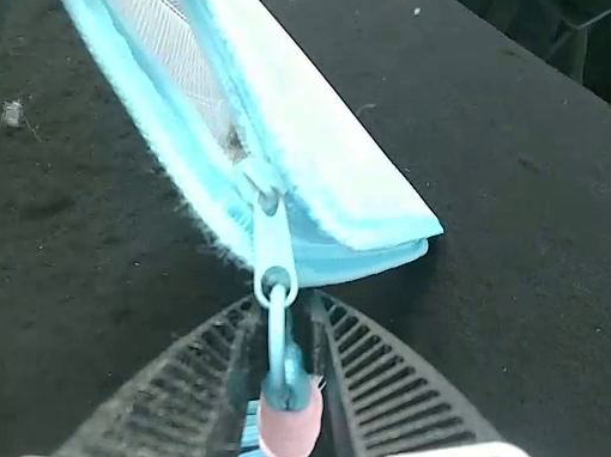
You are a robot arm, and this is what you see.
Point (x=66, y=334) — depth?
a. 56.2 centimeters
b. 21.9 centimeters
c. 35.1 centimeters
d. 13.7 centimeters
b

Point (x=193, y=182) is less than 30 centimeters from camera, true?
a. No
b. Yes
b

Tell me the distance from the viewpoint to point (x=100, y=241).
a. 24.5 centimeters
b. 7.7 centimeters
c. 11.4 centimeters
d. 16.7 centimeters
a

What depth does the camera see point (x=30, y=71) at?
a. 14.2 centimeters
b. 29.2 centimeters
b

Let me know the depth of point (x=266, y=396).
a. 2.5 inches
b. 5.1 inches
b

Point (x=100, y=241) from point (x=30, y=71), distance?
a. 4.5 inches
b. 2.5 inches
a

